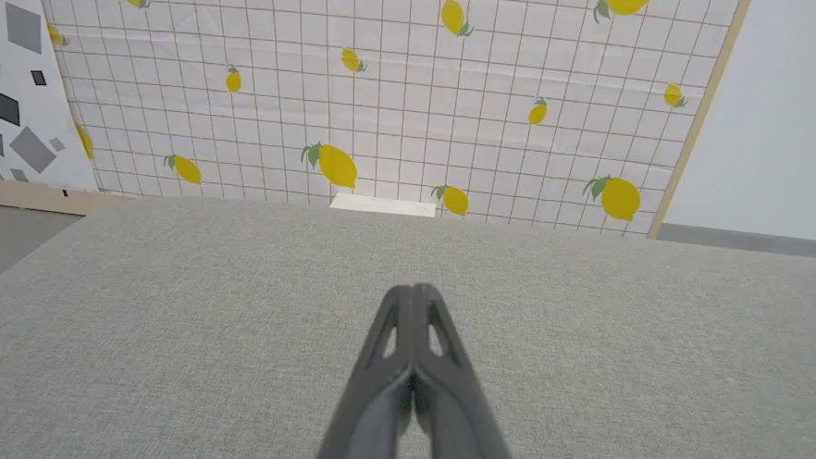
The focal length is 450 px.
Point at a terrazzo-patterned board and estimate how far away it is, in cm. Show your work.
Position in the image: (474, 80)
Opposite edges: (68, 93), (704, 93)
Apparent span = 704 - 68 = 636 px
Real span ≈ 126.6 cm
Distance from the camera = focal length · real span / apparent span = 450 · 126.6 / 636 = 89.6 cm
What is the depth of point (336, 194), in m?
0.992
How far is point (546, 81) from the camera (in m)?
0.826
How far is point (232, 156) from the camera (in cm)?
98.3
